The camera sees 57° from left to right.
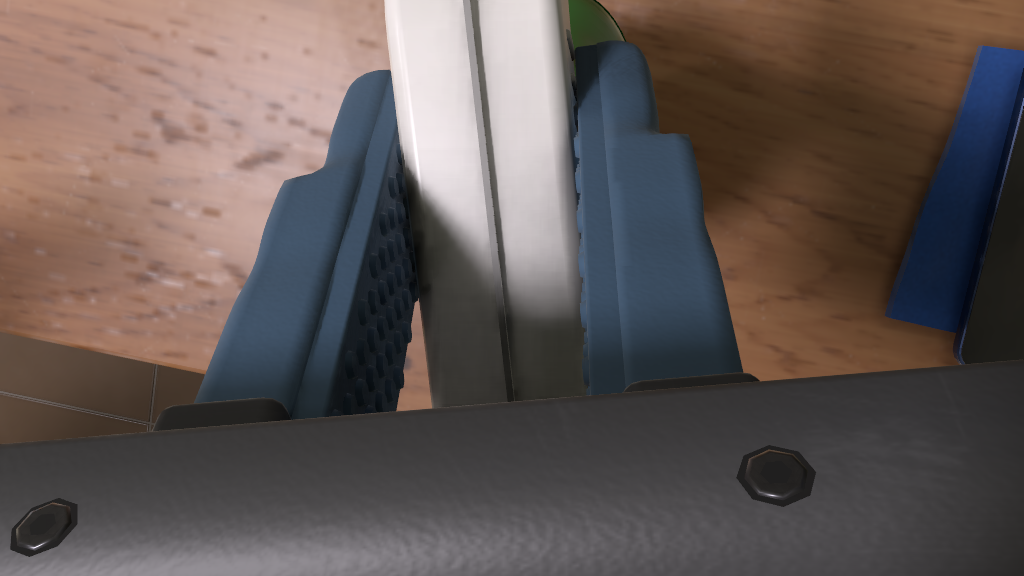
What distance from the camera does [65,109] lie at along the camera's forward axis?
40.2cm

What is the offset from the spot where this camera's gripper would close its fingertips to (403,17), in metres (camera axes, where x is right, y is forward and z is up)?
(-0.013, -0.026, 0.008)

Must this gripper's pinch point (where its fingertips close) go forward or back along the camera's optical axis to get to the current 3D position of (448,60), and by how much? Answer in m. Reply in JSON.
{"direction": "back", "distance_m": 0.026}

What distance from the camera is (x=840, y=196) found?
1.236 ft

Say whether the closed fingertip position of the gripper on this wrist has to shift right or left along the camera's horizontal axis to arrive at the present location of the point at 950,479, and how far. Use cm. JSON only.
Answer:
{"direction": "right", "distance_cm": 2.9}

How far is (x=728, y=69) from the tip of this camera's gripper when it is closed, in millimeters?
246

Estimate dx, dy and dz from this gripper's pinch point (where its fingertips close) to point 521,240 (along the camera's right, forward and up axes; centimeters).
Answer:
(0.3, -2.4, -2.2)

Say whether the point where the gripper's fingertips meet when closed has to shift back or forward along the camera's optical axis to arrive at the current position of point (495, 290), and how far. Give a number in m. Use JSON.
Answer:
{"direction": "back", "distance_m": 0.025}

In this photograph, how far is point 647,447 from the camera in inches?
2.49

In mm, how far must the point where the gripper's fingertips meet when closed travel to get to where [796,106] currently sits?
254

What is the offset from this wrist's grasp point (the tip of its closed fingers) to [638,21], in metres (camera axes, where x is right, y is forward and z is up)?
(0.052, 0.222, 0.078)

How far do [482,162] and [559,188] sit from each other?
0.42 inches

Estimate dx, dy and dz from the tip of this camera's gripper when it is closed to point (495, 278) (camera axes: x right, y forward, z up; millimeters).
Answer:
(-1, -25, -27)

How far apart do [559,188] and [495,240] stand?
0.011 m

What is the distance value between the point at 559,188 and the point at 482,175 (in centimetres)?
1.0

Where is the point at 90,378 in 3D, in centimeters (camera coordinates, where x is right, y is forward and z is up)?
(-57.4, 127.4, -12.3)

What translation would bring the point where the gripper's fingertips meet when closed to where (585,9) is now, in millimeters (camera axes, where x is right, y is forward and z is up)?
(21, 96, 45)

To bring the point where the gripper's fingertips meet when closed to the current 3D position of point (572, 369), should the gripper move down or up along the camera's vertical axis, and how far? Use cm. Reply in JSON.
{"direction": "down", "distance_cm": 3.9}

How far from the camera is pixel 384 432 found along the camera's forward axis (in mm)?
68

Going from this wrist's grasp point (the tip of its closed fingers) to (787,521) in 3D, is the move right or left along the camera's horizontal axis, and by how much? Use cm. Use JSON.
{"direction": "right", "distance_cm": 1.8}
